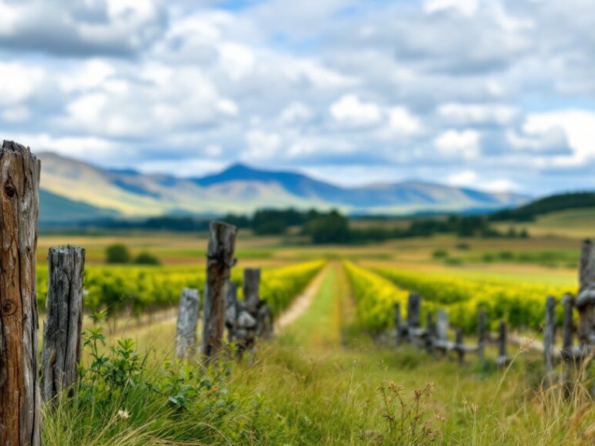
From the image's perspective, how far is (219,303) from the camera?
8817 mm

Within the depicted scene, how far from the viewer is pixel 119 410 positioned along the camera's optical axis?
3995 mm

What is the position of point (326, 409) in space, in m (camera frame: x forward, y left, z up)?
(5.22, -0.22, -1.43)

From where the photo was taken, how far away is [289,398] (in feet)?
17.8

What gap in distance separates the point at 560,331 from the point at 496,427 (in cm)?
1445

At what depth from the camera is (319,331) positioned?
2583cm

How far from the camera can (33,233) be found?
3775mm

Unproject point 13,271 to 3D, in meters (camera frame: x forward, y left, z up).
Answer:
(3.60, 1.53, -0.26)

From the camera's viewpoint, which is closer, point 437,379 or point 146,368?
point 146,368

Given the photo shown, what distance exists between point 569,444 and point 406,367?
504 inches

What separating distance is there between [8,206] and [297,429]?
8.33 feet

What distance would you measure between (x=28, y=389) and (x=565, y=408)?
339 centimetres

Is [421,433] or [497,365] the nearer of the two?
[421,433]

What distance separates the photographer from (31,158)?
375 centimetres

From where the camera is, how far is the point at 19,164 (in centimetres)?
367

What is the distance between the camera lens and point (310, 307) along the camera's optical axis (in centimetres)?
3803

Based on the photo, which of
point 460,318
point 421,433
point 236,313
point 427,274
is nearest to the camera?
point 421,433

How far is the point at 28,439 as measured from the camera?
3.68 metres

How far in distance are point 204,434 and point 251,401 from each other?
1.88ft

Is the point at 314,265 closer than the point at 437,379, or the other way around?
the point at 437,379

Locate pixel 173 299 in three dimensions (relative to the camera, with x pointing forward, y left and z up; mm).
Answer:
(32206, 5954, -3676)

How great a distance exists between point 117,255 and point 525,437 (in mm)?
74806

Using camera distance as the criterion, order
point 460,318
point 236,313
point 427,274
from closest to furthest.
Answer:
1. point 236,313
2. point 460,318
3. point 427,274
